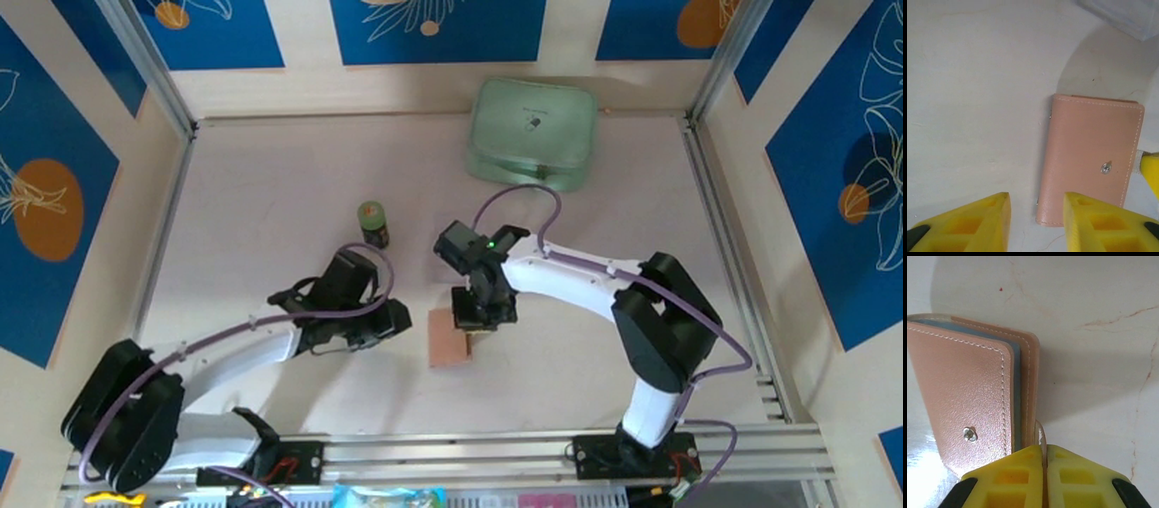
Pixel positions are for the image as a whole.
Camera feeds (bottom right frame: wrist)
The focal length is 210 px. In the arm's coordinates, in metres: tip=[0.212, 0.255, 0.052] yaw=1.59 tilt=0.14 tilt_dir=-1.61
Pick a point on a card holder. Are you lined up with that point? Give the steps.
Card holder: at (964, 392)
Going straight down, the gripper lands at: (1053, 408)
Error right in the picture ≈ -0.041 m
Error up in the picture ≈ 0.025 m
Picture right, in the arm's axes = (cos(yaw), sin(yaw)) = (cos(1.59), sin(1.59)) = (-0.019, 1.000)
Picture up, in the arm's axes = (-sin(yaw), cos(yaw)) = (-1.000, -0.019)
Move = error right × picture right + error up × picture up = -0.041 × (-0.019, 1.000) + 0.025 × (-1.000, -0.019) = (-0.024, -0.041) m
New position = tip + move = (0.212, 0.255) + (-0.024, -0.041) = (0.188, 0.214) m
Length of the move = √((-0.024)² + (-0.041)²) = 0.048 m
Lined up (within 0.02 m)? 0.048 ≥ 0.02, so no
